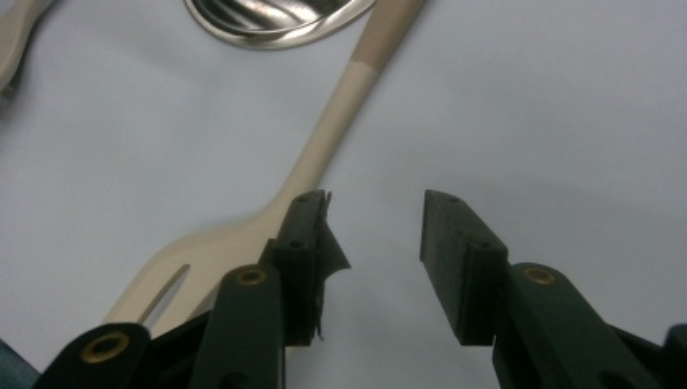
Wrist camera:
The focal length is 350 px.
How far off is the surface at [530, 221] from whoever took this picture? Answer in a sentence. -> The z-distance from the camera to the surface at [530, 221] is 5.7 inches.
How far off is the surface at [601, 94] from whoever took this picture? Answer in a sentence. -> The z-distance from the camera to the surface at [601, 94] is 5.8 inches.
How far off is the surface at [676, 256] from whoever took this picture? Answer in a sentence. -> The z-distance from the camera to the surface at [676, 256] is 5.2 inches.
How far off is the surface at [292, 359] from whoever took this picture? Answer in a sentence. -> The z-distance from the camera to the surface at [292, 359] is 6.4 inches.
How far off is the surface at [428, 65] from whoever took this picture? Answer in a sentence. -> The z-distance from the camera to the surface at [428, 65] is 6.6 inches.
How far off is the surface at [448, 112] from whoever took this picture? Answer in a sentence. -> The z-distance from the camera to the surface at [448, 112] is 6.4 inches.
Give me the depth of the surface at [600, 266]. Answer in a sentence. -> The camera sees the surface at [600, 266] at a depth of 5.4 inches.
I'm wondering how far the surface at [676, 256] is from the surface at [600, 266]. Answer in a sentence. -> The distance separating the surface at [600, 266] and the surface at [676, 256] is roughly 1.0 inches.
